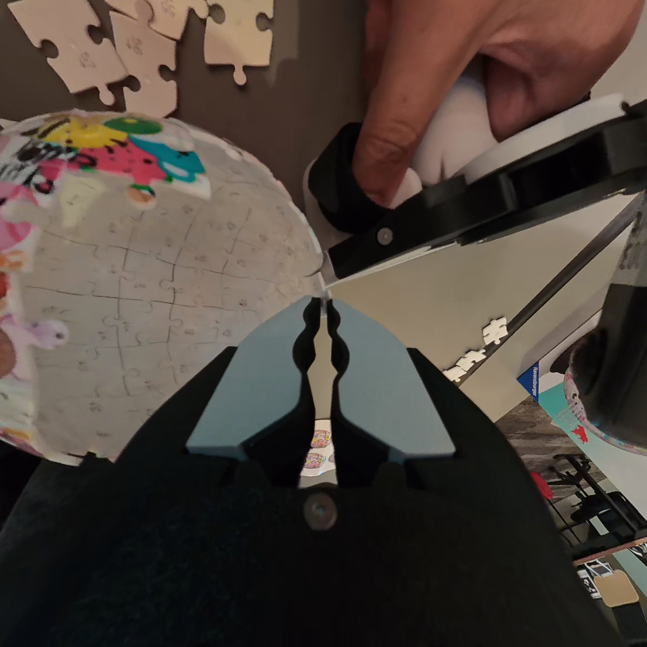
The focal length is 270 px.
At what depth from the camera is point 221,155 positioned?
0.268 feet

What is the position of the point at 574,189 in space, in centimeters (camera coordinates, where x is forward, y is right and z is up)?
(7.2, 6.7, 3.6)

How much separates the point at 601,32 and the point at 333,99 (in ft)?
0.33

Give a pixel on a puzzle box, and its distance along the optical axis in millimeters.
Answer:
(560, 406), 325 millimeters

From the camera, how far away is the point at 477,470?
0.195 ft

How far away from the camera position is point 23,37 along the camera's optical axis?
4.18 inches

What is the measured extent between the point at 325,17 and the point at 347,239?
10.0 cm

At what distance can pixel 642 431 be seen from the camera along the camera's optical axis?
0.08 m

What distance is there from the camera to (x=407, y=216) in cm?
8.8

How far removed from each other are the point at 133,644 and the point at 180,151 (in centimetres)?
9.6

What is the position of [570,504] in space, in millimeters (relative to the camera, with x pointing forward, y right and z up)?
(3694, 3355, -2465)

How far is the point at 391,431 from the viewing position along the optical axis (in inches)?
2.65

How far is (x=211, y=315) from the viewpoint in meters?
0.15

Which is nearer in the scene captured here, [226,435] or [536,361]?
[226,435]

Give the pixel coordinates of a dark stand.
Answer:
(616, 367)

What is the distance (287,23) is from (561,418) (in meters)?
0.43

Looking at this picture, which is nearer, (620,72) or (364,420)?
(364,420)

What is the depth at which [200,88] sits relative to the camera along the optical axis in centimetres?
12.6

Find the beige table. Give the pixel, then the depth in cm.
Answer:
(437, 297), 24.5 cm

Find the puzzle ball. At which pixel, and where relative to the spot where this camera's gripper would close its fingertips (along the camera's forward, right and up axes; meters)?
(147, 280), offset (-0.041, -0.066, 0.006)

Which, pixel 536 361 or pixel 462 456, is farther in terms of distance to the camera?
pixel 536 361
